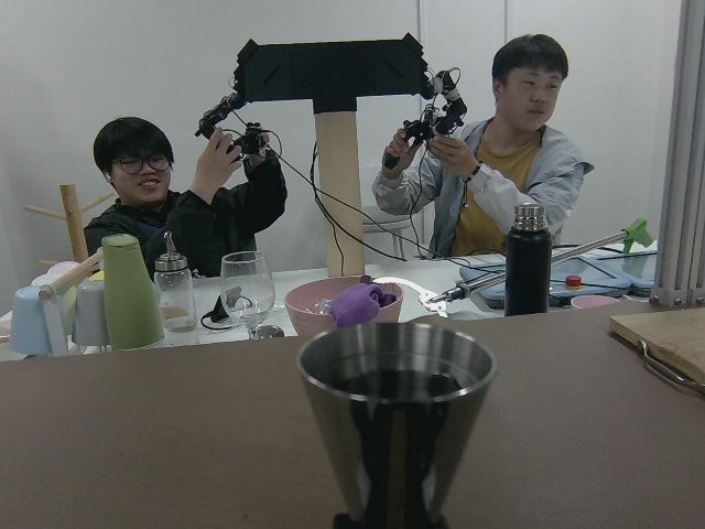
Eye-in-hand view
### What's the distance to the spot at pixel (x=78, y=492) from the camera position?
It's about 0.399 meters away.

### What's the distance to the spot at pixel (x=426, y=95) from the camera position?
It's about 1.225 meters away.

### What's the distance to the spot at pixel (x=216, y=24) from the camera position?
It's about 2.275 meters away.

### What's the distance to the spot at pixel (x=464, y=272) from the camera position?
It's about 1.156 meters away.

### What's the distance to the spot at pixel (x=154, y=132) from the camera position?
It's about 1.332 meters away.

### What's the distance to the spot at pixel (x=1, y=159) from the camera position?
It's about 2.286 meters away.

